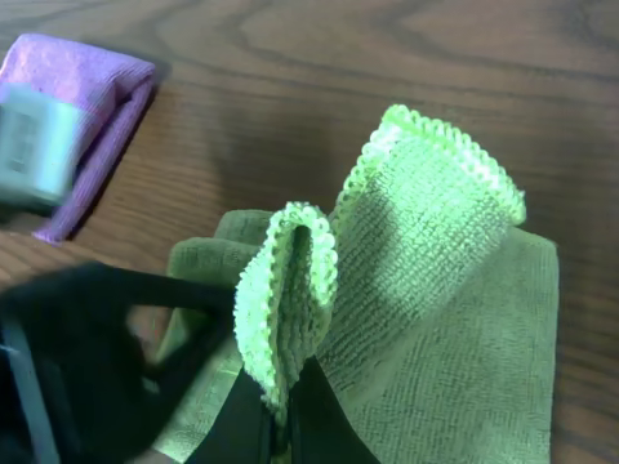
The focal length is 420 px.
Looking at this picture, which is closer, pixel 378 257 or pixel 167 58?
pixel 378 257

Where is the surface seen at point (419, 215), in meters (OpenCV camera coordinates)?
(0.030, -0.004, 0.120)

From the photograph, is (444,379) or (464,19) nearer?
(444,379)

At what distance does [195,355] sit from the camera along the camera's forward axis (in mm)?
162

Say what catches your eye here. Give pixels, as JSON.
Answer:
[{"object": "cloth", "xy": [433, 309]}]

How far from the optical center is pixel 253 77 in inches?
10.37

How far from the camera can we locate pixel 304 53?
10.05 inches

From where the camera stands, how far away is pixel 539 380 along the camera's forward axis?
0.16 metres

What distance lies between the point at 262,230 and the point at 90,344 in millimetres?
109

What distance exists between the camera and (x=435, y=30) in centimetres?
22.9

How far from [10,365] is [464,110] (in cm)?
21.0

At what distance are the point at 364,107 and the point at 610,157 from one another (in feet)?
0.37

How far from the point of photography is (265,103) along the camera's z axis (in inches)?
9.97

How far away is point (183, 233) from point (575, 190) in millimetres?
194

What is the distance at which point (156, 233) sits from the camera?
0.25 meters

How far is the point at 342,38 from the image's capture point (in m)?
0.25

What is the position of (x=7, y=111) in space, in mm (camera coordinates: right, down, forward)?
(-97, -39, 125)
